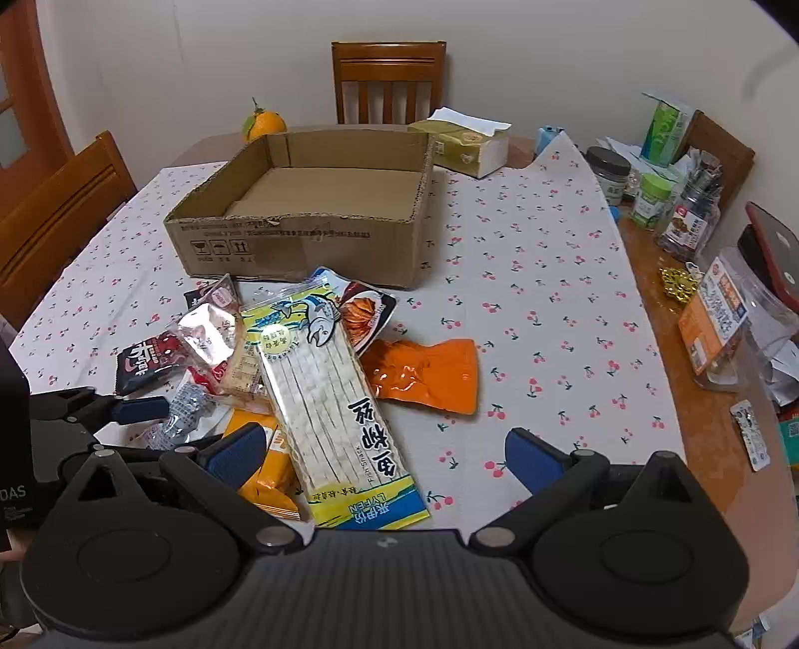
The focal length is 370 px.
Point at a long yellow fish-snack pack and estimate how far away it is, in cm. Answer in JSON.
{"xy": [339, 399], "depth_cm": 23.7}
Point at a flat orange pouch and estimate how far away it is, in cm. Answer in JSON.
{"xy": [425, 375], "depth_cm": 26.9}
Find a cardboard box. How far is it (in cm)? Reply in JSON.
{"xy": [310, 245], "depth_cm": 32.2}
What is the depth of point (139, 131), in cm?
129.2
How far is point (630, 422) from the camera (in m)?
0.26
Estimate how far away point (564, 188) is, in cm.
46.7
